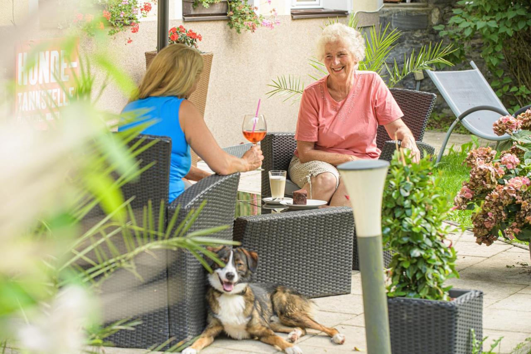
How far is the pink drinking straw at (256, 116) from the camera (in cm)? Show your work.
Opposite edges: (259, 98), (253, 131)
True span ~ 14.8 cm
Apparent span = sqrt((259 - 253)**2 + (131 - 98)**2) = 34 px
Focal length ~ 1350 px
Distance from the camera = focal length * true span / apparent span = 1350 * 14.8 / 34 = 587.6 cm
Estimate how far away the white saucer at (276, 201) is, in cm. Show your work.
Opposite edges: (261, 200), (292, 200)
True span ~ 14.6 cm
Apparent span = 292 - 261 = 31 px
Distance from the camera = focal length * true span / apparent span = 1350 * 14.6 / 31 = 635.8 cm
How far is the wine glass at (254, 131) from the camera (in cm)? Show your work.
Opposite edges: (254, 115), (254, 144)
True span ~ 13.3 cm
Apparent span = 144 - 115 = 29 px
Distance from the camera = focal length * true span / apparent span = 1350 * 13.3 / 29 = 619.1 cm
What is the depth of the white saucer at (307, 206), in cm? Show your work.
Opposite edges: (280, 203), (326, 204)
True span ~ 21.5 cm
Apparent span = sqrt((326 - 280)**2 + (204 - 203)**2) = 46 px
Distance from the camera = focal length * true span / apparent span = 1350 * 21.5 / 46 = 631.0 cm
